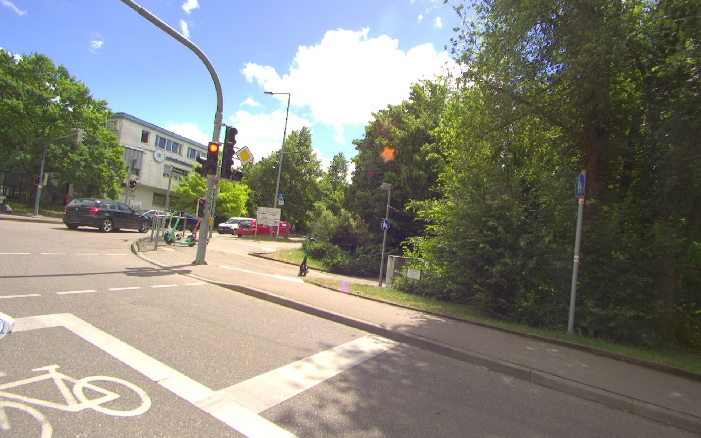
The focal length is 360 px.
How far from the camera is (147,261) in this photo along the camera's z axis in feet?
30.6

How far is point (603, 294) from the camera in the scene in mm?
7194

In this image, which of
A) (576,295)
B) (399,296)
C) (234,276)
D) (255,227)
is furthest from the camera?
(255,227)

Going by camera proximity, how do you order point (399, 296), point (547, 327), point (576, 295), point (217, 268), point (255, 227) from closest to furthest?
point (576, 295), point (547, 327), point (217, 268), point (399, 296), point (255, 227)

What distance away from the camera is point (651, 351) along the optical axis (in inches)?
259

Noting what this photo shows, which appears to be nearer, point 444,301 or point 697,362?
point 697,362

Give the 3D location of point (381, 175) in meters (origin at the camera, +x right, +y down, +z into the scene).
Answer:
(1.97, -3.49, 24.40)

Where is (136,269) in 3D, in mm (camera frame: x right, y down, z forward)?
(-4828, 873, 8059)

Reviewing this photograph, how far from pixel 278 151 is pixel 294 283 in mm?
20337

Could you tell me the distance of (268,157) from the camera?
86.7 feet

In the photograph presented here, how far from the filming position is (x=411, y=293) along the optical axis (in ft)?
39.8

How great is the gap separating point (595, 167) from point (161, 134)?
44.5m

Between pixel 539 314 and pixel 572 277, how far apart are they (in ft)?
3.24

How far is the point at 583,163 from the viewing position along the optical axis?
30.0 feet

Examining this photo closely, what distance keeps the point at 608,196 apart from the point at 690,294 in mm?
4186

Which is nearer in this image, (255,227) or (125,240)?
(125,240)

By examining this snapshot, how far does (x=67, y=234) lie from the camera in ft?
43.9

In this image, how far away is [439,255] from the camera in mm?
11412

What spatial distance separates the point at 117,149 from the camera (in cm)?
3284

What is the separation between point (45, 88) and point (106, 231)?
2253 cm

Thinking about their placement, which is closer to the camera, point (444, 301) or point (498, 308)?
point (498, 308)

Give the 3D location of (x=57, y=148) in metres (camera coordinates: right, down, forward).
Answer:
(-22.06, -5.83, 26.97)

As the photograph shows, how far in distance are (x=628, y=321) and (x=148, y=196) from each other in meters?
46.3
